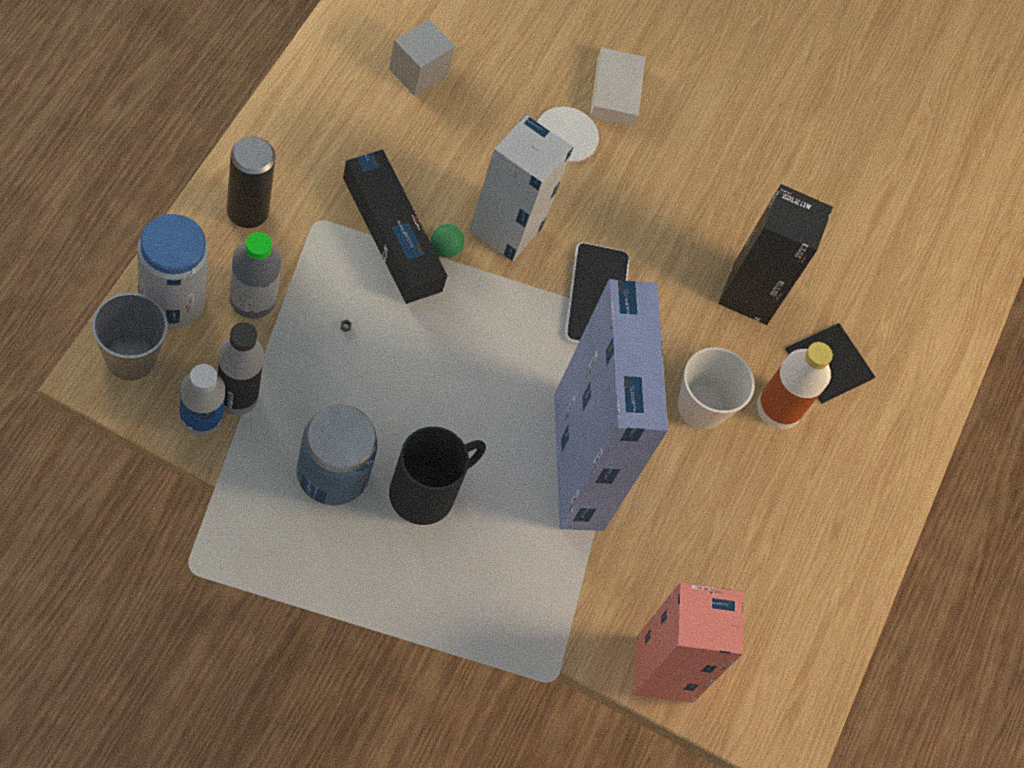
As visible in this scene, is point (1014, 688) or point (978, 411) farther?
point (978, 411)

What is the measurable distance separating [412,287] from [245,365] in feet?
0.880

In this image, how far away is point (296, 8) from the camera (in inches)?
130.08

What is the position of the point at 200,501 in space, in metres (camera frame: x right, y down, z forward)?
(-0.504, 0.190, 2.844)

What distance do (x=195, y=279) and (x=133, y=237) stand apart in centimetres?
105.6

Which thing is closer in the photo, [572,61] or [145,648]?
[572,61]

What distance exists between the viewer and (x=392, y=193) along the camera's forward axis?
7.226 feet

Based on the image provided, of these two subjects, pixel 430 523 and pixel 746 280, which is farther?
pixel 746 280

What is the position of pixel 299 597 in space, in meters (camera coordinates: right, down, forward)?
(-0.241, 0.243, 1.996)

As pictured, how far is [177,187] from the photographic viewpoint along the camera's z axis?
121.63 inches

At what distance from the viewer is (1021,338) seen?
328.0 cm

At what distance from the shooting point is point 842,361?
226.2 cm

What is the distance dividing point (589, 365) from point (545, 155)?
27.9 cm

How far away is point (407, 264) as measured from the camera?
85.12 inches

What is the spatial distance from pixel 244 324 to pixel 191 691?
94.7 centimetres

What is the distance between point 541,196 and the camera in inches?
83.71

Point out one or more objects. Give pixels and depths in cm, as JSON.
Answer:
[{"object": "mug", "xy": [431, 468], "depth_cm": 209.2}, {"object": "bottle", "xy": [255, 276], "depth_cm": 205.3}]

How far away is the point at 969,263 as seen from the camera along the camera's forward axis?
2373 mm
